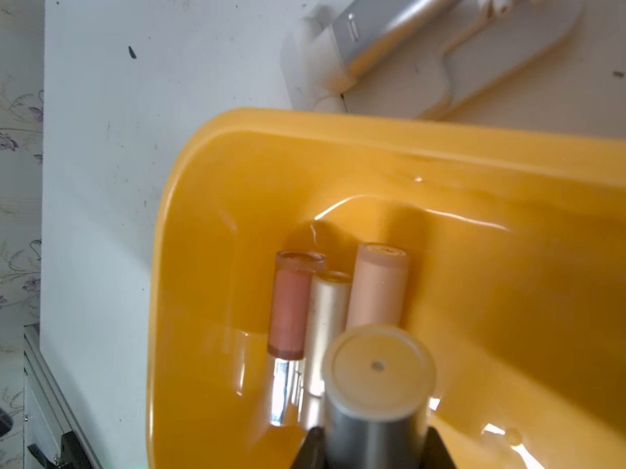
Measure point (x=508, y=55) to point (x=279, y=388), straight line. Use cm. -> It's about 14.9 cm.
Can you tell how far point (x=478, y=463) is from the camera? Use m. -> It's 0.112 m away.
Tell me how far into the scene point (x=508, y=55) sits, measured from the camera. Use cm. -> Roughly 9.6 cm.
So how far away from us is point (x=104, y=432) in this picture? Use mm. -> 384 mm.
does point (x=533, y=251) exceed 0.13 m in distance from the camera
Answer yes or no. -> No.
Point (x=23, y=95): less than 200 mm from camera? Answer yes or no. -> No.
